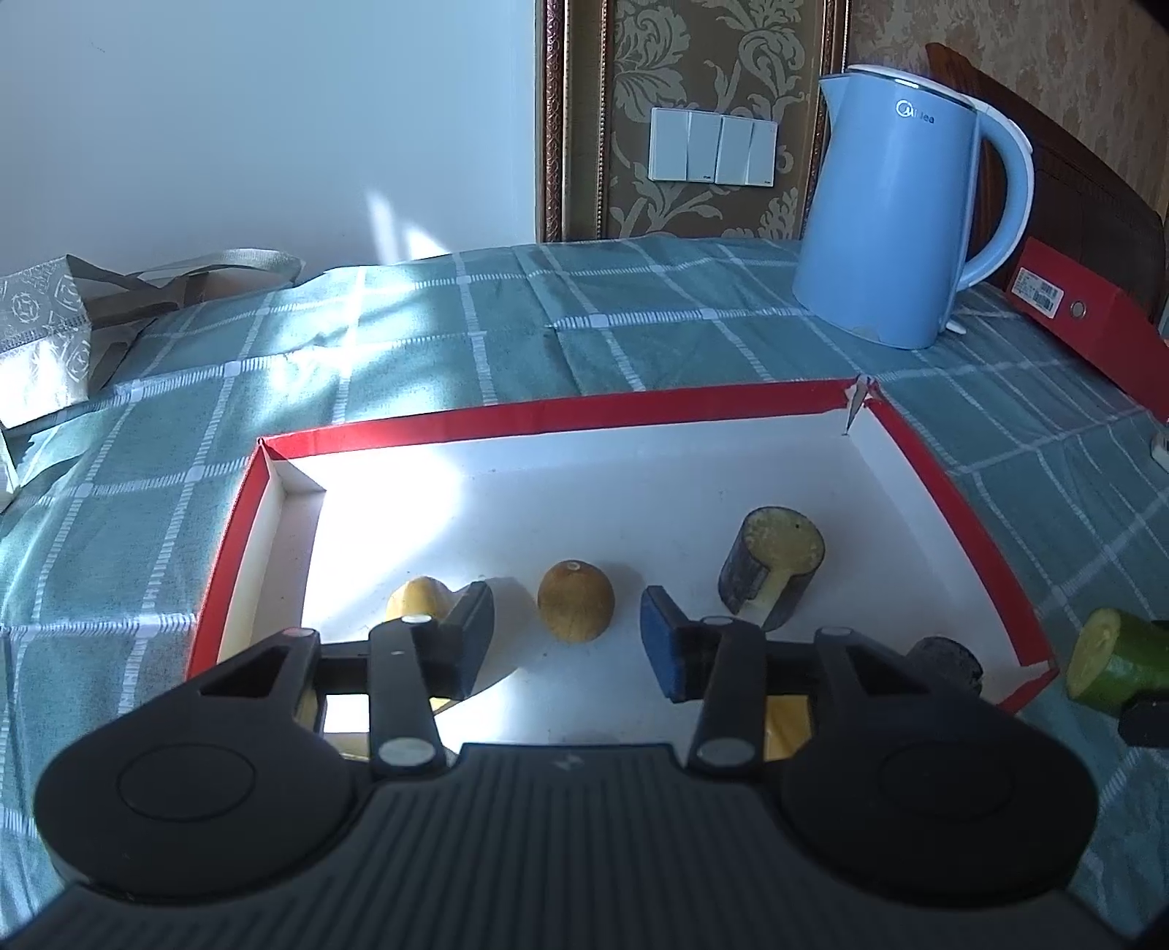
### Suppose the brown round fruit @ (574, 598) and the blue kettle were aligned directly in front of the lens, one behind the other. Which would hide the other, the brown round fruit @ (574, 598) or the blue kettle?
the brown round fruit

### If the blue kettle were moved slightly rightward in the frame, would it get farther from the brown round fruit @ (574, 598) in the image?
yes

### If this photo were rotated a full 360 degrees, would the blue kettle end up to the left or right of the brown round fruit @ (574, 598)?
right

### Counting pixel rows from the top of the image, which of the blue kettle or the brown round fruit @ (574, 598) has the higher row index?
the brown round fruit

### Which wording, farther from or closer to, turns 'the blue kettle is ___ the lens than the brown round fruit @ (574, 598)' into an incorrect statement?
closer to

